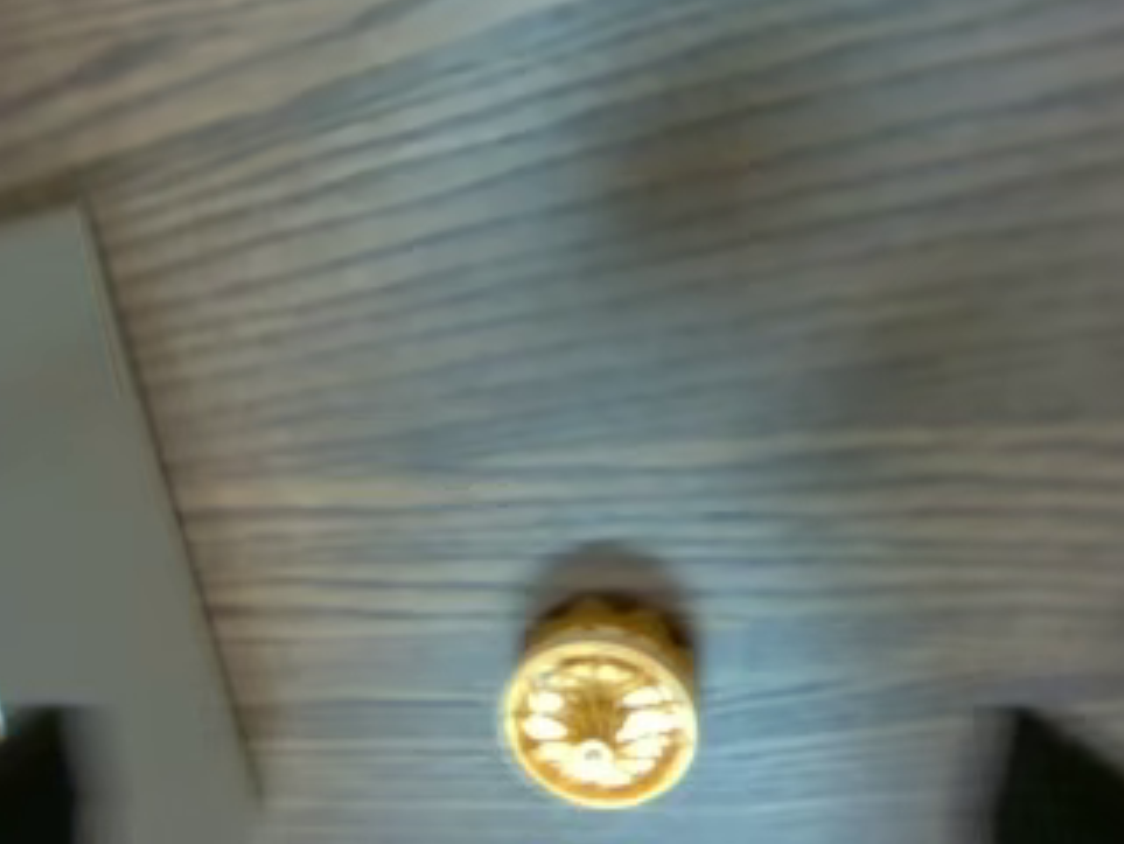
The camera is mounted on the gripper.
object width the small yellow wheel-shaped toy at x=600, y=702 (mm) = 49
